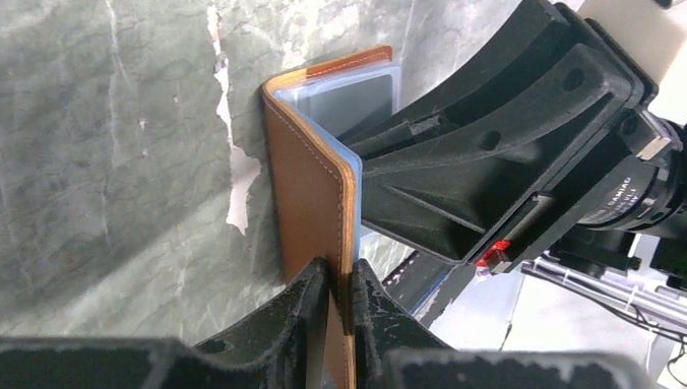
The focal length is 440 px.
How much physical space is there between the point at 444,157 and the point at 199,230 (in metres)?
0.096

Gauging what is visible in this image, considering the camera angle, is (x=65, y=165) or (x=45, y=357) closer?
(x=45, y=357)

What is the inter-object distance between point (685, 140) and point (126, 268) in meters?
0.232

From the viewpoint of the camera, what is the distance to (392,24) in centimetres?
22.9

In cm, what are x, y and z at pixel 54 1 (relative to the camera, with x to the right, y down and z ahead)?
(-7.0, -4.7, 11.0)

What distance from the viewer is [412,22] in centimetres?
24.4

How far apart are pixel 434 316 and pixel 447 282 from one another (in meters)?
0.036

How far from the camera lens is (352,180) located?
0.121m

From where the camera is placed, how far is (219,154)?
16.5cm

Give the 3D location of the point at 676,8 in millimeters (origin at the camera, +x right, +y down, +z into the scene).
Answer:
(110, -61, 142)

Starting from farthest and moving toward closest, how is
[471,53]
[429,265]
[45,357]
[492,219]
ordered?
[429,265], [471,53], [492,219], [45,357]

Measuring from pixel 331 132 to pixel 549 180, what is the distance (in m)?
0.096

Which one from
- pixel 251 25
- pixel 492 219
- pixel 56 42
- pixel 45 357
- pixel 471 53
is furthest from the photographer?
pixel 471 53

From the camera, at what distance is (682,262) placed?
8.98 inches

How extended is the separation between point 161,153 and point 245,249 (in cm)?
6.2

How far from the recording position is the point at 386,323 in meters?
0.087

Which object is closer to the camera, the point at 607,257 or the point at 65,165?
the point at 65,165

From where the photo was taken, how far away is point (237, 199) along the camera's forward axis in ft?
0.585

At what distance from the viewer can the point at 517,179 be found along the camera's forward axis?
168mm

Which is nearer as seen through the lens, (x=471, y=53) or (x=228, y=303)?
(x=228, y=303)

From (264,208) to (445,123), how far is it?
0.279 feet

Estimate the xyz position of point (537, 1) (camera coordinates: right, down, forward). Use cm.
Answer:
(7.2, -7.2, 16.3)

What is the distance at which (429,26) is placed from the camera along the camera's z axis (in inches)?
10.25
